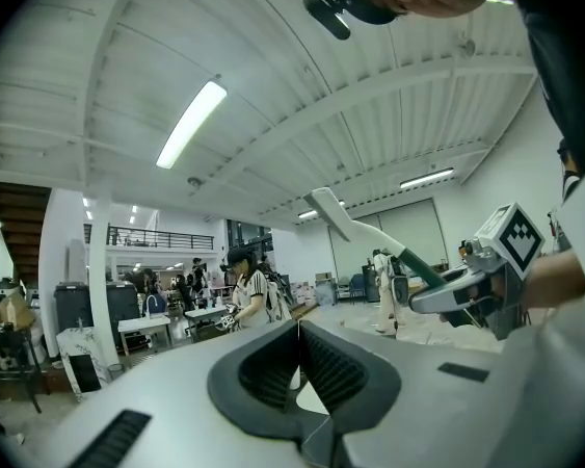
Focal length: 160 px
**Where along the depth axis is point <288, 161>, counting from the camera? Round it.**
2.41 metres.

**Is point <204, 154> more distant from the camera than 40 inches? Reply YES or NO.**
YES.

